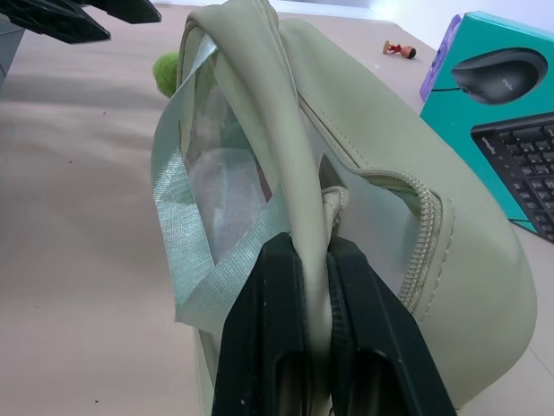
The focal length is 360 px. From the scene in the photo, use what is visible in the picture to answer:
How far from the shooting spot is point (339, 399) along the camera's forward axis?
0.06m

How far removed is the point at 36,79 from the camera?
0.40 meters

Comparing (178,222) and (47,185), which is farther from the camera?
(47,185)

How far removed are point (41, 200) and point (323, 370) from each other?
0.947ft

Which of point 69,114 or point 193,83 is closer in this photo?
point 193,83

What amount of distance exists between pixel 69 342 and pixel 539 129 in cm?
38.7

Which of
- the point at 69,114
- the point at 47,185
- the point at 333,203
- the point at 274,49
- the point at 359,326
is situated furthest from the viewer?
the point at 69,114

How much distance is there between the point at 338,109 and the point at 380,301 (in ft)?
0.26

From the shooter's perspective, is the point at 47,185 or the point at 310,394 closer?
the point at 310,394

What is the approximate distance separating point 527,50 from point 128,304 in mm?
356

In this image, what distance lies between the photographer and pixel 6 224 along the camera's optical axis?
0.834ft

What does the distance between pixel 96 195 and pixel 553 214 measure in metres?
0.40

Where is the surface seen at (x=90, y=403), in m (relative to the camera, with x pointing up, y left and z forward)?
(-0.104, 0.099, 0.184)

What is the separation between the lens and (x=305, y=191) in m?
0.09

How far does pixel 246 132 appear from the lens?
0.14 meters

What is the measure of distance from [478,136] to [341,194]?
0.29 m

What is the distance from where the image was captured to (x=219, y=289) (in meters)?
0.11

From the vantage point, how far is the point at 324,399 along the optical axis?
6.8 centimetres

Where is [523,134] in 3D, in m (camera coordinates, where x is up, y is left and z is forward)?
(0.064, -0.216, 0.308)

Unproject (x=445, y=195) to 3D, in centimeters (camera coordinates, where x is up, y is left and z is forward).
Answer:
(0.3, -4.1, 8.6)

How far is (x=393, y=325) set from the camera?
6.2 cm

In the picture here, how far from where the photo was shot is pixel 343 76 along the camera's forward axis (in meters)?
0.14

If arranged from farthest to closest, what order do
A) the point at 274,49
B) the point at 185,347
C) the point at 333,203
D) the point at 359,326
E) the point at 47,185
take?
the point at 47,185
the point at 185,347
the point at 274,49
the point at 333,203
the point at 359,326
